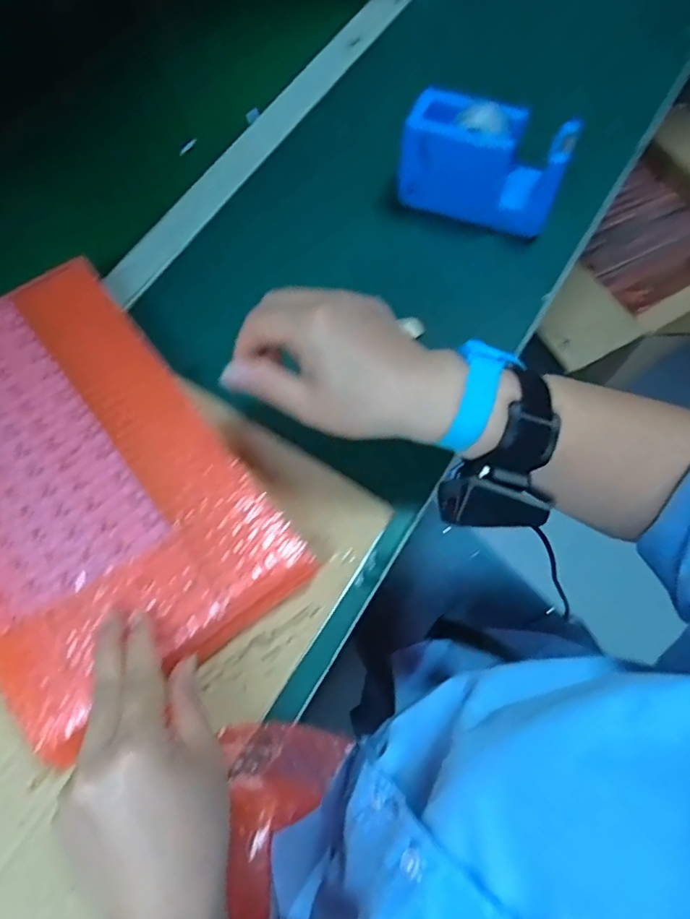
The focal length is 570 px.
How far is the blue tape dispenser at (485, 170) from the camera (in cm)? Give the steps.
Edges: (400, 140), (562, 181)
Real span: about 13.7 cm
Apparent span = sqrt((562 - 400)^2 + (181 - 140)^2) = 167 px
Distance from the camera = focal length * real span / apparent span = 570 * 13.7 / 167 = 46.8 cm
